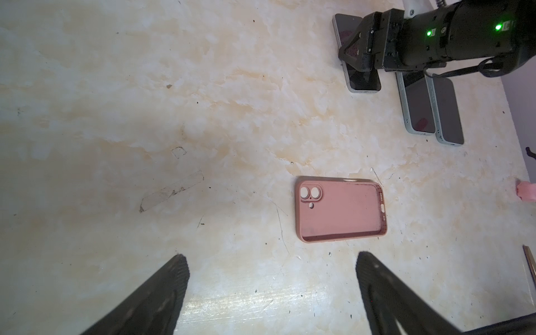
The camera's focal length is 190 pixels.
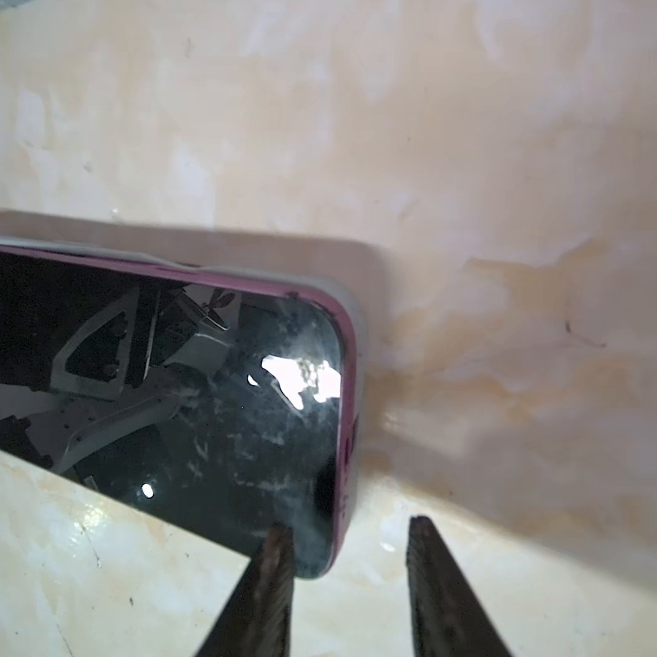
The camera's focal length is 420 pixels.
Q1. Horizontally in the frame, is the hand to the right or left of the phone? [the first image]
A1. left

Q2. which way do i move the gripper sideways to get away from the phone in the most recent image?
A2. right

